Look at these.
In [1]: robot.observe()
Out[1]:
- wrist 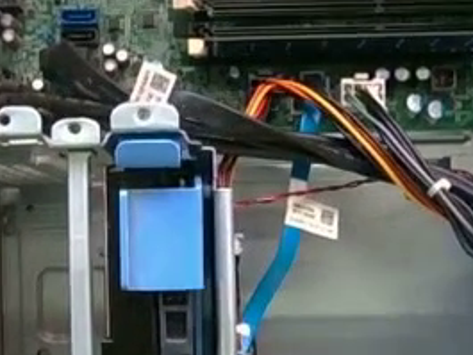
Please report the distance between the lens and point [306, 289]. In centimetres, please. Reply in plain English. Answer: Looks like 33.9 centimetres.
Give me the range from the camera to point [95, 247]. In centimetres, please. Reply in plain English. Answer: Maybe 18.5 centimetres.
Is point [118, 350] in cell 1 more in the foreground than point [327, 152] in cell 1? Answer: yes
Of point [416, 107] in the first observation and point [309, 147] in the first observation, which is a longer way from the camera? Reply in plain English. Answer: point [416, 107] in the first observation
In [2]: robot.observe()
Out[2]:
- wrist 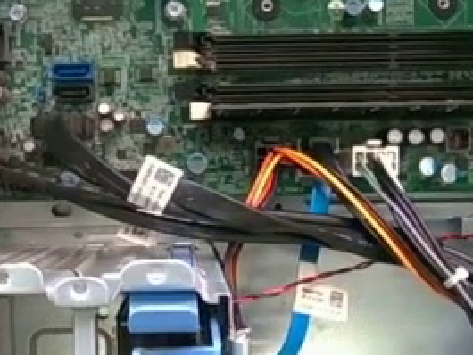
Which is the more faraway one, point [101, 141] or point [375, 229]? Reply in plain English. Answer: Point [101, 141] is deeper.
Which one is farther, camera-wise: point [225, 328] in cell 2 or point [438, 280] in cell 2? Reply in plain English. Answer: point [438, 280] in cell 2
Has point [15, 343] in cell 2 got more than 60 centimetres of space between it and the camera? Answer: no
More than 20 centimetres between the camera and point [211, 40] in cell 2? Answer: yes
